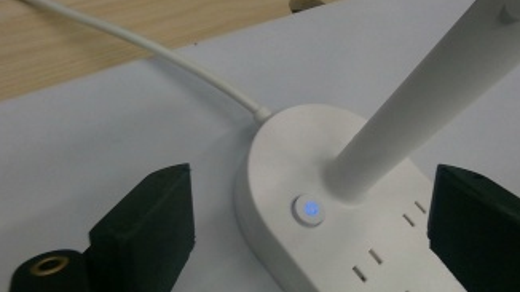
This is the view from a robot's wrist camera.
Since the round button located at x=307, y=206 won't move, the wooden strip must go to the right in the image to meet it.
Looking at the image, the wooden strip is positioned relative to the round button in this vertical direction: up.
